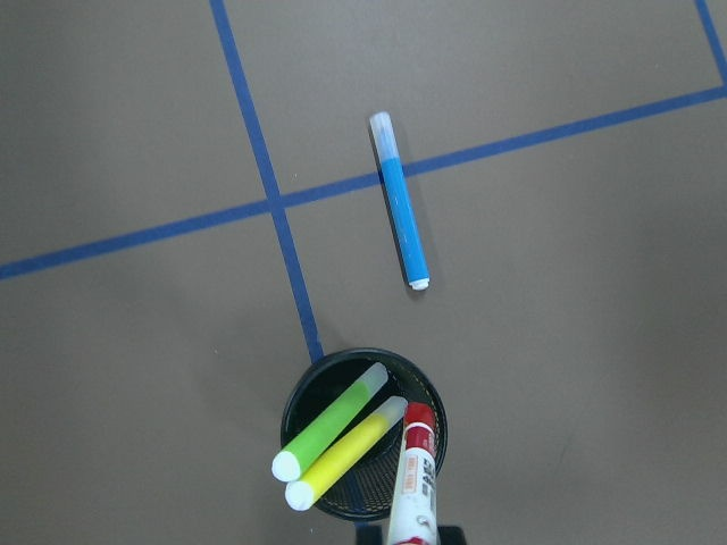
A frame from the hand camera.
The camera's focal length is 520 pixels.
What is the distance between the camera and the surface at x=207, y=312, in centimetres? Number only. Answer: 40
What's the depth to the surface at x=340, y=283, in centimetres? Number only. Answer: 41
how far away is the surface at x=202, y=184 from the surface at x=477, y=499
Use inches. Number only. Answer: 13
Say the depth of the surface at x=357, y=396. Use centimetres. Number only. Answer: 34
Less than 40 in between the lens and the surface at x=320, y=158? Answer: Yes
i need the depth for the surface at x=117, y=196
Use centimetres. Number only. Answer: 41
